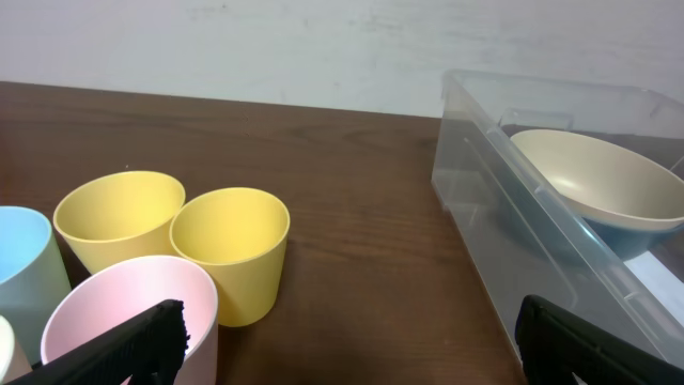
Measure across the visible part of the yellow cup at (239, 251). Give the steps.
Actual span ≈ 6.3 cm
Endpoints: (208, 270), (288, 222)
Apparent span = √((288 − 208)² + (270 − 222)²) = 93 px
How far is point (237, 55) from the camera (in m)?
0.551
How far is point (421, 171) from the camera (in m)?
0.472
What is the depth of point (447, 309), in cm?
29.7
